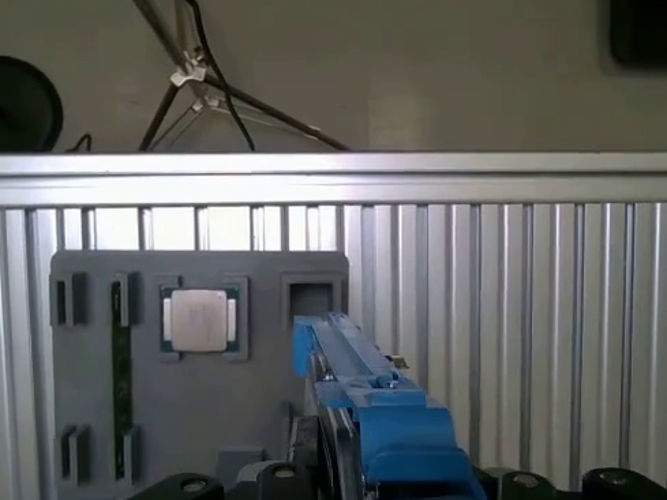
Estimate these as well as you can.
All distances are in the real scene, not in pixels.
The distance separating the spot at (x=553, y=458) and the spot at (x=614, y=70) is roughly 1.18 m.
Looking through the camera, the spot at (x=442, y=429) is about 0.12 m away.
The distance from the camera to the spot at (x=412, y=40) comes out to 1.26 m.
